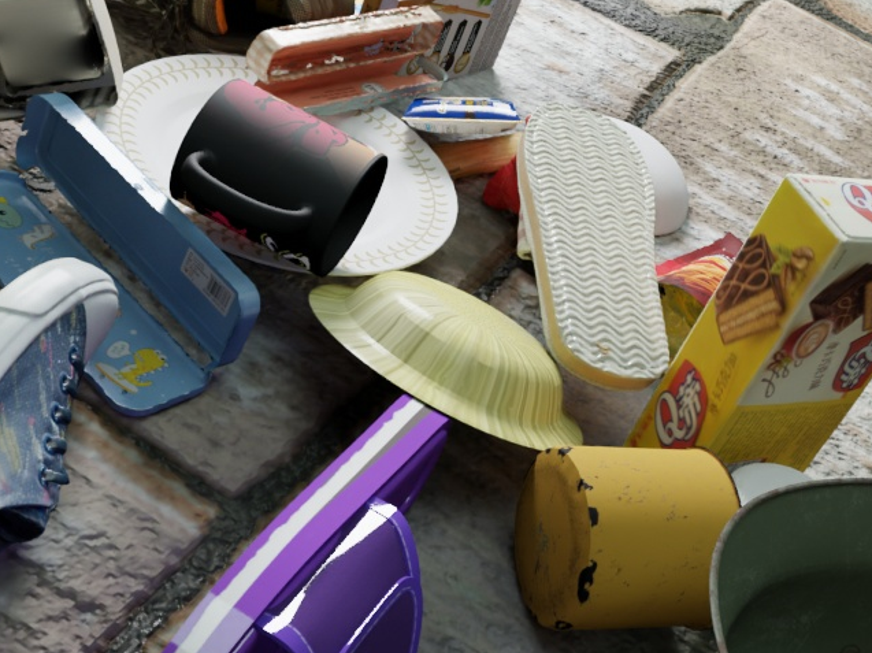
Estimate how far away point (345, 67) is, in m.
0.90
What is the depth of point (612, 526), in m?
0.65
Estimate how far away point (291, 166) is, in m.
0.68
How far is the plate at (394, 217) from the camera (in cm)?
84.5
